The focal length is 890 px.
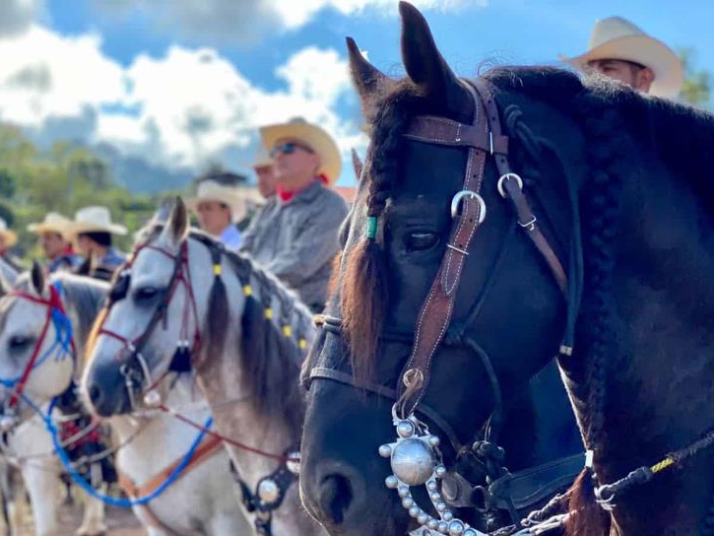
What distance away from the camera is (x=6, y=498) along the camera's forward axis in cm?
791

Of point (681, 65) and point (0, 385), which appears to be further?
point (0, 385)

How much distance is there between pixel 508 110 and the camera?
2008mm

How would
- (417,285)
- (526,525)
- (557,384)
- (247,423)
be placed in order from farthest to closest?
1. (247,423)
2. (557,384)
3. (526,525)
4. (417,285)

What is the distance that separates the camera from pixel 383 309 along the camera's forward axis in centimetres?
190

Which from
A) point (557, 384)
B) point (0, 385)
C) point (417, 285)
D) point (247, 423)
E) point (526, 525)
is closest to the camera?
point (417, 285)

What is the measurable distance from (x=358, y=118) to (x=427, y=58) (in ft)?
2.43

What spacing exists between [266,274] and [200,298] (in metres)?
0.37

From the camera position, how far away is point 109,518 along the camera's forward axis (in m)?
10.6

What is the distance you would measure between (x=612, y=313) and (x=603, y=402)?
19 cm

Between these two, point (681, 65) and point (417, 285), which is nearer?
point (417, 285)

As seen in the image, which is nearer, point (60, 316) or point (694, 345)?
point (694, 345)

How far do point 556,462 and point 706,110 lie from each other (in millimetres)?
1152

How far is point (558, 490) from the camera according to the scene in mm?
2726

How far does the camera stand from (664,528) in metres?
2.07

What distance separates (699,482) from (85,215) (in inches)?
332

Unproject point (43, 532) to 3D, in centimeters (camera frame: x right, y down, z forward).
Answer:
(-231, 195, 650)

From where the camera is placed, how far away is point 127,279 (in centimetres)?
477

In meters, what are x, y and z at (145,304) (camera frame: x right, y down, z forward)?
(-1.12, 0.20, 4.70)

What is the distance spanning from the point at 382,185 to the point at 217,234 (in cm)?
579

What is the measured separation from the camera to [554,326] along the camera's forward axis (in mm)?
1959

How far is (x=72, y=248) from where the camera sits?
34.0 ft

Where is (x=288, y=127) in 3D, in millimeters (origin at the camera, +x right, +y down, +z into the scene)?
(-486, -989, 6285)
